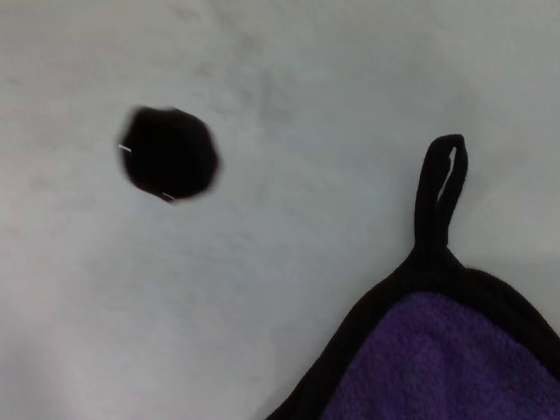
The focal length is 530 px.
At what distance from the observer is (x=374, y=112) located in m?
0.241

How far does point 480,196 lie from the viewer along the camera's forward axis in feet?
0.763

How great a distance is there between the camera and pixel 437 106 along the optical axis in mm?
243

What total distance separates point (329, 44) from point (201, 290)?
0.414 ft

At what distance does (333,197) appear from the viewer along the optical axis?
0.231m

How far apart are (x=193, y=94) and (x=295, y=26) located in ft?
0.187

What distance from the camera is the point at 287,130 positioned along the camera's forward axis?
0.238m

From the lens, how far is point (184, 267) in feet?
0.734

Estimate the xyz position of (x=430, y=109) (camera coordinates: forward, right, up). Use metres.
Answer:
(0.242, 0.066, 0.046)

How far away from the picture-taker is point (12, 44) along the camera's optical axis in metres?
0.248

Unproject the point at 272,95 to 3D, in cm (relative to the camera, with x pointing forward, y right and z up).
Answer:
(24.2, -0.6, 5.3)

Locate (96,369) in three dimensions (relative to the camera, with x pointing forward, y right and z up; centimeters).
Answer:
(21.5, -7.6, -6.4)

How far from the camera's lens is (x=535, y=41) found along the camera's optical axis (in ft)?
0.825

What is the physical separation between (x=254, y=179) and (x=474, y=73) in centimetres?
11.3

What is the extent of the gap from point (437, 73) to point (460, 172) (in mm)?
49

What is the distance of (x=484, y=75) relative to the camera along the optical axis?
24.7cm

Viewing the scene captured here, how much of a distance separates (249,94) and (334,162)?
0.050 meters

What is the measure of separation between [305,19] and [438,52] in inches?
2.50
